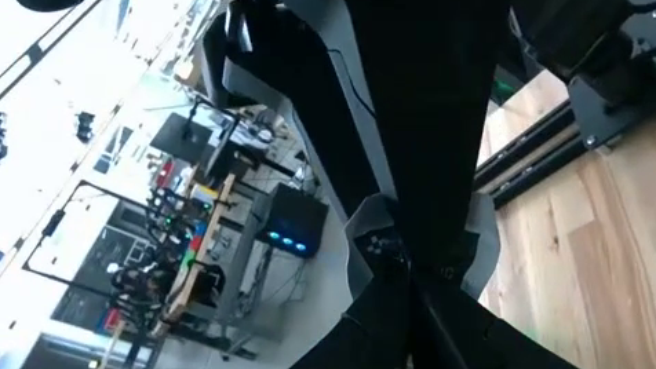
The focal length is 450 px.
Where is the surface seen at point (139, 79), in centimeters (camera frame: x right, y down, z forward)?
(-189.5, -106.6, 480.4)

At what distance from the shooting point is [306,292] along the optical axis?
3508 millimetres

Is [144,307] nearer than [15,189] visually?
Yes

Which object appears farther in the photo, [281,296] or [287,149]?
[287,149]

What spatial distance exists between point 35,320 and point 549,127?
15.640 feet

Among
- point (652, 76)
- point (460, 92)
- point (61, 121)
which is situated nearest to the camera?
point (460, 92)

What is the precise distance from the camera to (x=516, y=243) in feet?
1.667

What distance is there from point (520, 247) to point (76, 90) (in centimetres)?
481.9

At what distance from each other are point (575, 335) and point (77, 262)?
460.6 cm

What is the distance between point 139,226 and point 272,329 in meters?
1.699

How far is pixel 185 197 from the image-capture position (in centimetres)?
391.3

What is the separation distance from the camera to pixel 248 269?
4.091 metres

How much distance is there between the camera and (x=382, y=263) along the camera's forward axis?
99 mm

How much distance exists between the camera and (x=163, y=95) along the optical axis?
15.857 ft

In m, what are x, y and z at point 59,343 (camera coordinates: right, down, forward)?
(-2.390, 1.434, 4.174)

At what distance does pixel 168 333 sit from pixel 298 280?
108.7 cm

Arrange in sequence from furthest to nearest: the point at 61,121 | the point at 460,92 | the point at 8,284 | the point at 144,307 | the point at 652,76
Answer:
the point at 61,121
the point at 8,284
the point at 144,307
the point at 652,76
the point at 460,92

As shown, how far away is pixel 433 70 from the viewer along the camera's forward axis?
9.0 cm

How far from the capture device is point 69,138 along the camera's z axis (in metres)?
4.426

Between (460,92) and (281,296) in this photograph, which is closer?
(460,92)

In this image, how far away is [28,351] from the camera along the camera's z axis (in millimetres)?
4077

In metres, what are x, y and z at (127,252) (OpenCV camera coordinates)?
(-1.826, 0.633, 4.270)

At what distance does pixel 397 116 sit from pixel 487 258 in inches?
1.58
